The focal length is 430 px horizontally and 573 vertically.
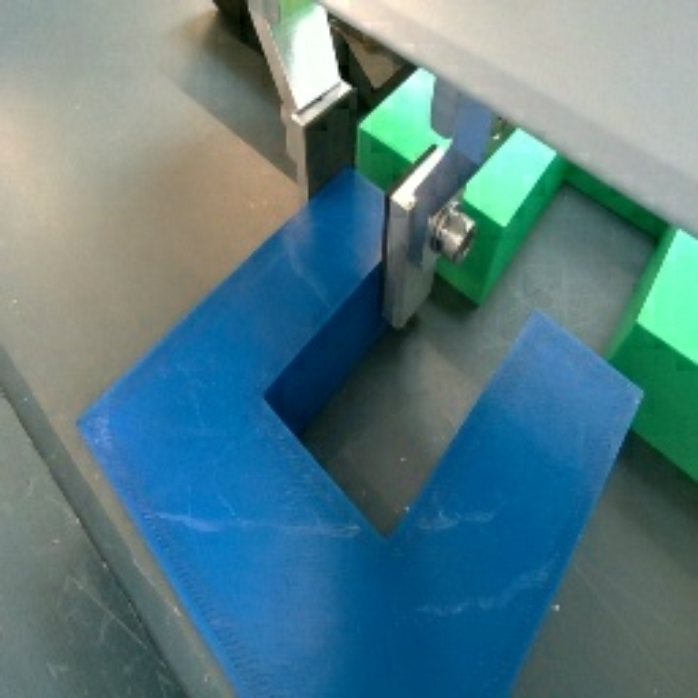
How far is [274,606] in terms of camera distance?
8.9 cm

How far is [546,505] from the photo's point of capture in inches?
3.92

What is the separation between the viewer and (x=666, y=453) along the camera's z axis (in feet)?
0.425

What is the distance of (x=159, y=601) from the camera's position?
0.371 feet

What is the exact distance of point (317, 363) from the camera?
132mm

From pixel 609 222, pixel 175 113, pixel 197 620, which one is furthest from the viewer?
pixel 175 113

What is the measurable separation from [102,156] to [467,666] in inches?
8.17

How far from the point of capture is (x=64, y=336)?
150 millimetres

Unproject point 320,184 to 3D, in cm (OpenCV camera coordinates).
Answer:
(-0.7, -4.4, 15.1)

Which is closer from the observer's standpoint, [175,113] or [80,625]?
[80,625]

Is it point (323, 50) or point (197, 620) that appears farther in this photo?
point (323, 50)

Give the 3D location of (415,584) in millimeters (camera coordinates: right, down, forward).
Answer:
(16, 38, 91)

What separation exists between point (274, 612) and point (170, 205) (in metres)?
0.138

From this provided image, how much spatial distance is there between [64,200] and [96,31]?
0.109 metres

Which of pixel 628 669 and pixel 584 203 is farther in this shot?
pixel 584 203

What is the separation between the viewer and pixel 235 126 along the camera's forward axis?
20.3 cm

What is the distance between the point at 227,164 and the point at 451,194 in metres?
0.110

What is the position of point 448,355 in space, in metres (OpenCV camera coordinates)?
(0.037, 0.002, 0.147)

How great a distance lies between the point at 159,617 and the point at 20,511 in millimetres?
41

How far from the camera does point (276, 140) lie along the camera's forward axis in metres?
0.198

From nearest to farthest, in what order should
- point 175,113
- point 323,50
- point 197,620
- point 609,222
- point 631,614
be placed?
point 197,620
point 631,614
point 323,50
point 609,222
point 175,113

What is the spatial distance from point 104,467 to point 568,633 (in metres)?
0.122

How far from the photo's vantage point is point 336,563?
9.2cm
